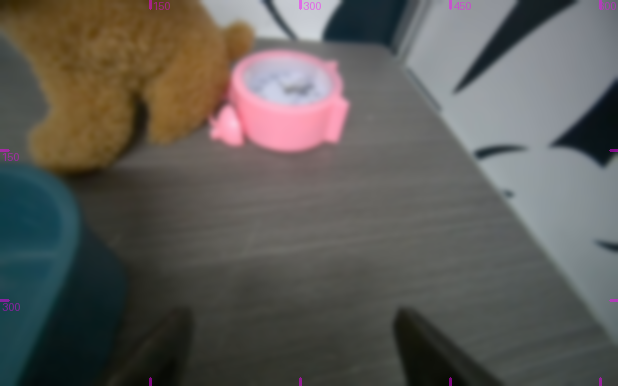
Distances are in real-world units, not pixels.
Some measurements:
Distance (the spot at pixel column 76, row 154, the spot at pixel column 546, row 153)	45 centimetres
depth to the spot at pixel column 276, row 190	18 centimetres
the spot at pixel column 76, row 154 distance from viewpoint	15 centimetres
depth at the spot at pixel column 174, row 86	17 centimetres
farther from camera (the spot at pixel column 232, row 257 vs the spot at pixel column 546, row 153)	the spot at pixel column 546, row 153
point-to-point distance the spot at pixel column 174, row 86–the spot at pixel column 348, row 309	20 centimetres
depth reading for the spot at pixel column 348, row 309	13 centimetres
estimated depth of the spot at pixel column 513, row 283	17 centimetres
